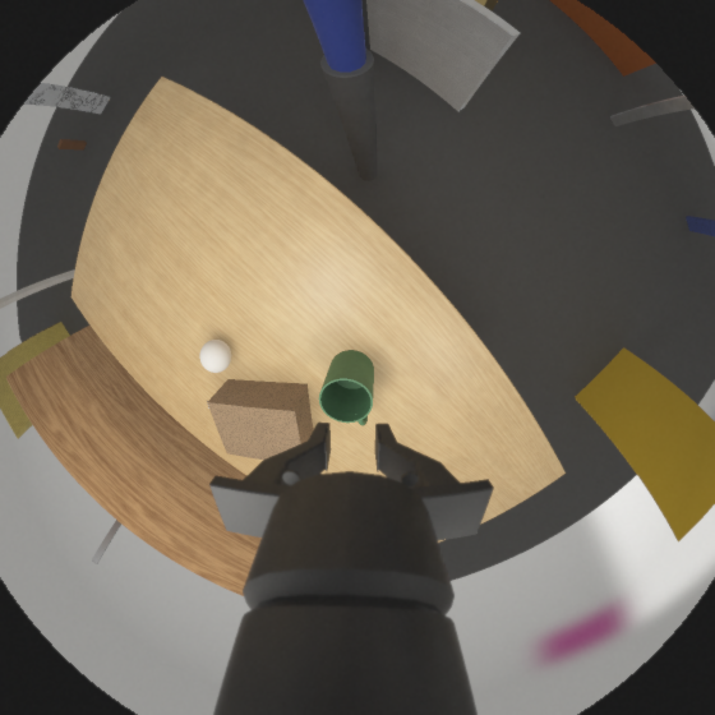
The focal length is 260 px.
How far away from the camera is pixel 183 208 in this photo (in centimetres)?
37.4

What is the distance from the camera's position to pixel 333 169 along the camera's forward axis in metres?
1.030

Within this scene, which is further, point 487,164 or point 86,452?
point 487,164

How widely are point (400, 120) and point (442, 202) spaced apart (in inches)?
18.99

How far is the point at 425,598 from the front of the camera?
0.107 ft

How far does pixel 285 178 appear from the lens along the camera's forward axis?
1.155 ft

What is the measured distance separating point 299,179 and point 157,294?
0.398 metres

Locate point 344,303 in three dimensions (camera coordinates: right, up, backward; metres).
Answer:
(-0.023, 0.093, -0.442)

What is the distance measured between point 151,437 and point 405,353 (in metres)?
0.880

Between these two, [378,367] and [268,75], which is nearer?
[378,367]

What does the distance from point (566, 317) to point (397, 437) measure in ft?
4.686

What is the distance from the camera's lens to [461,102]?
28.88 inches

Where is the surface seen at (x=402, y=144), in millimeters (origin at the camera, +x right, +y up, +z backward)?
(217, 1020, -949)

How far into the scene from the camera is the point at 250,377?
1.722ft

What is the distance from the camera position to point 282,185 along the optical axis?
358mm

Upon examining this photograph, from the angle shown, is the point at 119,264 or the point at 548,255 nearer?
the point at 119,264

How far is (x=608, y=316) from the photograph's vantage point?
117.6 centimetres
